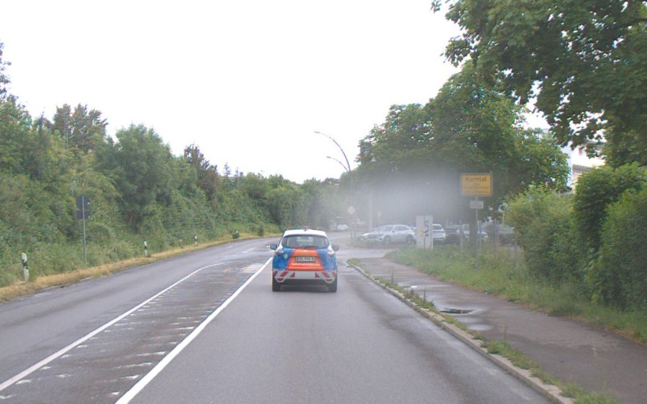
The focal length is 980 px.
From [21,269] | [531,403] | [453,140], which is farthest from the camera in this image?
[453,140]

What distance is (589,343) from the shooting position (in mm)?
12834

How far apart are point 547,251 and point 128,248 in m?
38.3

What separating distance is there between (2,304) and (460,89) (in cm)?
3657

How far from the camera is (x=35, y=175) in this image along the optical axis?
49.7 meters

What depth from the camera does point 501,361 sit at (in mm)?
11702

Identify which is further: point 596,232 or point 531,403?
point 596,232

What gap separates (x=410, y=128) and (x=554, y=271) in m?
33.6

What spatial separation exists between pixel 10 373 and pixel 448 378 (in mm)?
4840

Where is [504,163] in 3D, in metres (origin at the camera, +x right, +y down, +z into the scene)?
(10.04, -2.03, 54.33)

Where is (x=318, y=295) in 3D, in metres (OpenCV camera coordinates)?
(-0.12, 2.22, 24.21)

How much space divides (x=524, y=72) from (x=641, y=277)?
5.13 meters

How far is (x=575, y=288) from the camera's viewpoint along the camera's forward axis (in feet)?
67.9

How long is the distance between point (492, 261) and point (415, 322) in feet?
45.4

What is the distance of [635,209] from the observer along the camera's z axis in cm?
1700

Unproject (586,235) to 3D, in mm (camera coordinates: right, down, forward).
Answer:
(5468, 678, 20283)

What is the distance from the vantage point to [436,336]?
579 inches

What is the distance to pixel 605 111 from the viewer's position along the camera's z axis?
43.5 feet

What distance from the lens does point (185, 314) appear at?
60.1ft

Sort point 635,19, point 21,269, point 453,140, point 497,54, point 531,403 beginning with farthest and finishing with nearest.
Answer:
1. point 453,140
2. point 21,269
3. point 635,19
4. point 497,54
5. point 531,403

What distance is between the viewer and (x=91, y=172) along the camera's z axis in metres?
75.5

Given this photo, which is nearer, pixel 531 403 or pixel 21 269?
pixel 531 403

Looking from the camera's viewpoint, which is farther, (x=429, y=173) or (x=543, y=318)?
(x=429, y=173)
